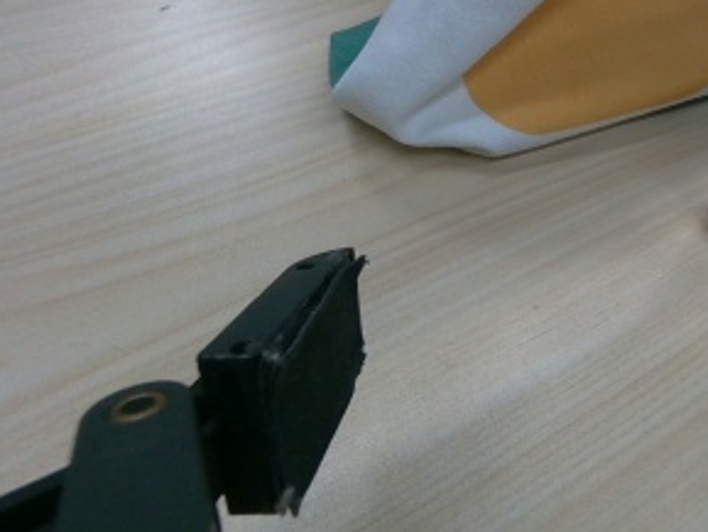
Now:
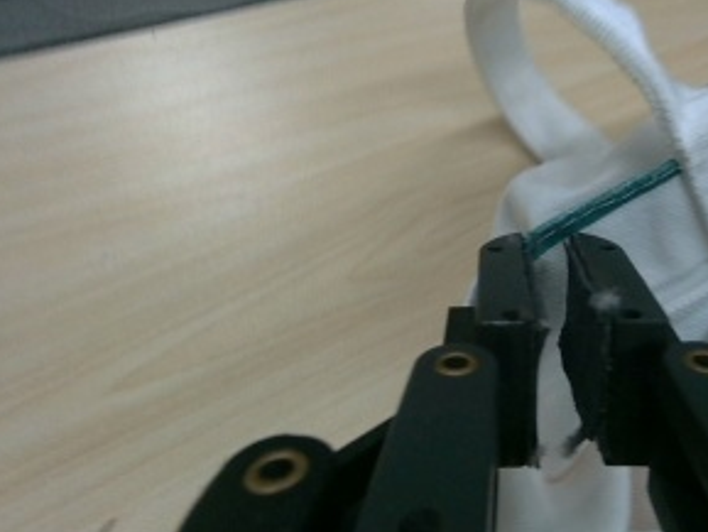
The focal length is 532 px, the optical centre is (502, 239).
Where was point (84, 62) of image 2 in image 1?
out of view
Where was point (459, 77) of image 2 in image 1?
out of view
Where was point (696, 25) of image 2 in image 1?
out of view
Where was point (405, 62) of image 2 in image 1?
out of view
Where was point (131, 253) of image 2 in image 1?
out of view
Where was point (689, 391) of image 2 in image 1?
on the gripper
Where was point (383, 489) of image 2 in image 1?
on the gripper
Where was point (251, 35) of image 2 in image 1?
out of view
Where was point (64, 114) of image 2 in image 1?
out of view
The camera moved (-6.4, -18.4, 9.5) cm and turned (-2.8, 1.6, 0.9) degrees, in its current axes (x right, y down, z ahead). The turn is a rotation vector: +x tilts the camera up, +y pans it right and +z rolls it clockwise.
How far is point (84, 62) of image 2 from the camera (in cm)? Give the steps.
Same point in image 1: out of view, so can't triangulate
Depth: about 21.8 cm
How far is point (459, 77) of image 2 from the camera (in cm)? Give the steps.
Same point in image 1: out of view, so can't triangulate
Depth: about 24.5 cm
